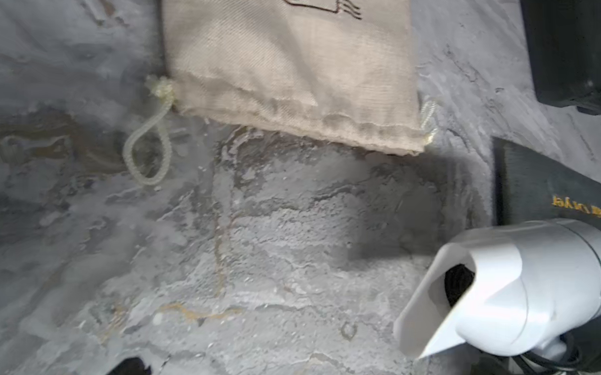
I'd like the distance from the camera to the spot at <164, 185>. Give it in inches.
approximately 6.9 inches
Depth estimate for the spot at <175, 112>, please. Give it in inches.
approximately 7.3 inches
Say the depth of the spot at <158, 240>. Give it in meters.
approximately 0.171 meters
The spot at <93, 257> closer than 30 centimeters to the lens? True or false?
true
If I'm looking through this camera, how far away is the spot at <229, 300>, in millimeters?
approximately 186 millimeters
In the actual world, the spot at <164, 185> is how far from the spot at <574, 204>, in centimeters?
approximately 42.1 centimeters
